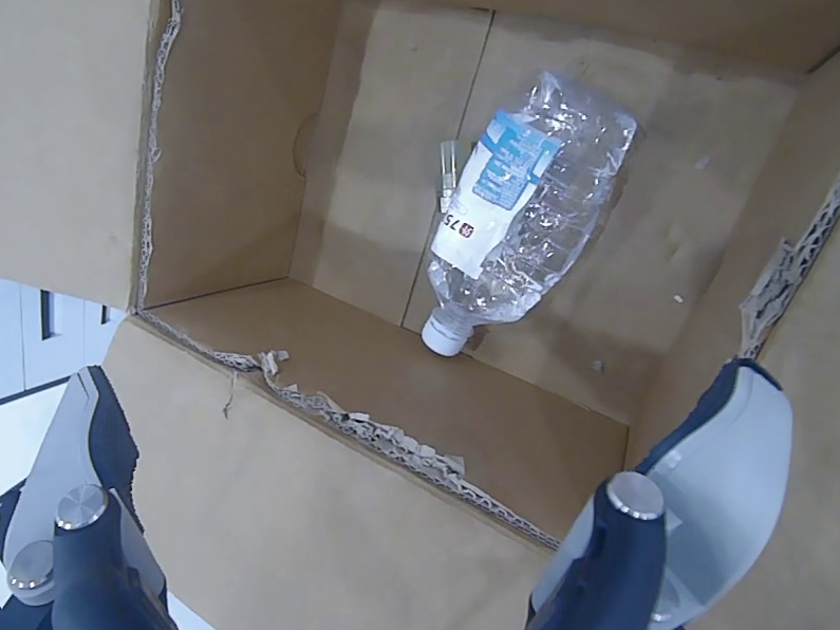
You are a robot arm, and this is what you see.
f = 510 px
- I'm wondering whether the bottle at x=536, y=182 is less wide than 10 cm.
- Yes
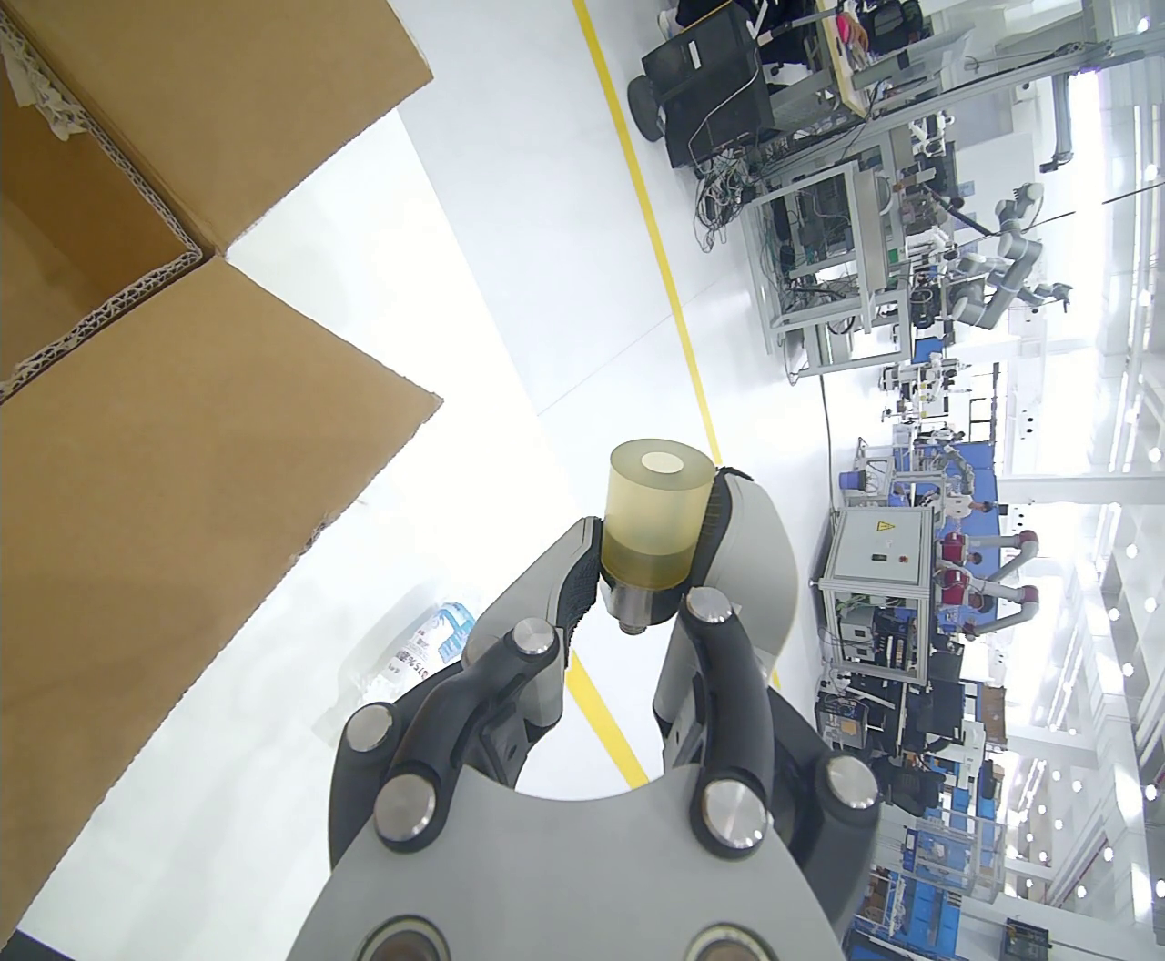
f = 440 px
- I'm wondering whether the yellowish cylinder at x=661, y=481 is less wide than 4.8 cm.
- Yes
